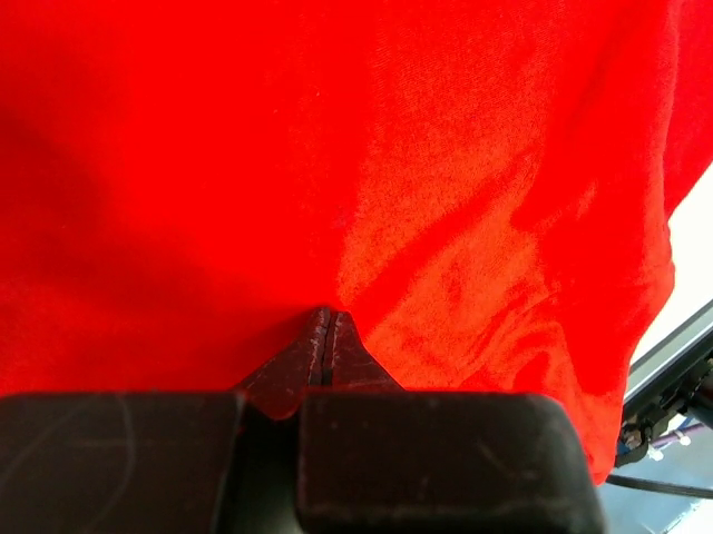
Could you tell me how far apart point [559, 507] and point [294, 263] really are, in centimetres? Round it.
11cm

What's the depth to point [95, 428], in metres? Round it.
0.03m

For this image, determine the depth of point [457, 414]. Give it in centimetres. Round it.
3cm

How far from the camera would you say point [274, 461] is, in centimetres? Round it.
5cm

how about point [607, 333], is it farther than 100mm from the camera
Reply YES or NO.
YES

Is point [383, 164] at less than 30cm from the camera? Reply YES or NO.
YES

